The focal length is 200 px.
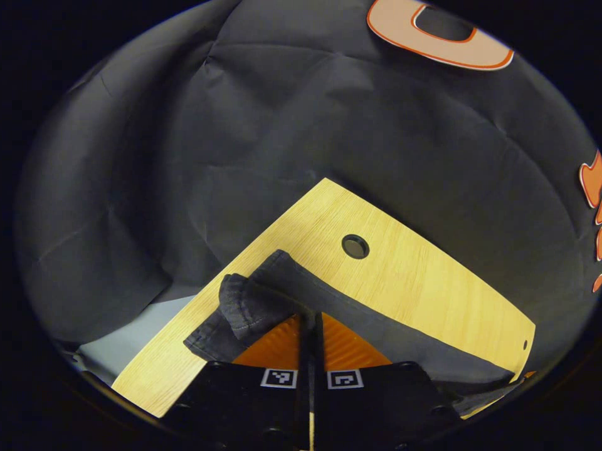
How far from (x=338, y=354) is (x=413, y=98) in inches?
13.13

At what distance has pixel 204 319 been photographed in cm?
21.3

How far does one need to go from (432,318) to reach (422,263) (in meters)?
0.137

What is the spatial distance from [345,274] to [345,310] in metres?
0.068

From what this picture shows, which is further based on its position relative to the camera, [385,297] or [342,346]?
[385,297]

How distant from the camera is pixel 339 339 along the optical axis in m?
0.099

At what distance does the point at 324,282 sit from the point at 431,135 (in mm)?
312

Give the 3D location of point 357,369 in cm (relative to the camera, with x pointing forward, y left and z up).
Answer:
(6.2, -2.3, -7.0)

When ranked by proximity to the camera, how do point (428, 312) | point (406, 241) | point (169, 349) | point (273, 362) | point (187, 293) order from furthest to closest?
point (187, 293) > point (406, 241) > point (428, 312) > point (169, 349) > point (273, 362)

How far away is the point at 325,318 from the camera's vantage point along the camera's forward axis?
0.127 m

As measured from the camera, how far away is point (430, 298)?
30.5 cm

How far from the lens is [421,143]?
0.257 m

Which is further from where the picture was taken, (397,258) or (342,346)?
(397,258)

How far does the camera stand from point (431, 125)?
0.217 metres

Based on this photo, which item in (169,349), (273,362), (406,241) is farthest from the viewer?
(406,241)

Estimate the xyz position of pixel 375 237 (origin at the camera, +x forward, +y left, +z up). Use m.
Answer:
(0.381, -0.148, -0.026)

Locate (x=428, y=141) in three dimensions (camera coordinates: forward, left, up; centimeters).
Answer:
(24.4, -19.9, 15.4)

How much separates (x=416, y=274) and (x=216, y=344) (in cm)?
37.0

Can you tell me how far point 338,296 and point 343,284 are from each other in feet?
0.088

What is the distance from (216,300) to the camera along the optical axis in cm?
23.4

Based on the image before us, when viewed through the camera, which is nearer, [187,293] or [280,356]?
[280,356]

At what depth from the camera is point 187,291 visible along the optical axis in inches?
31.92

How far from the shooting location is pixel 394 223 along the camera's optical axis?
421mm
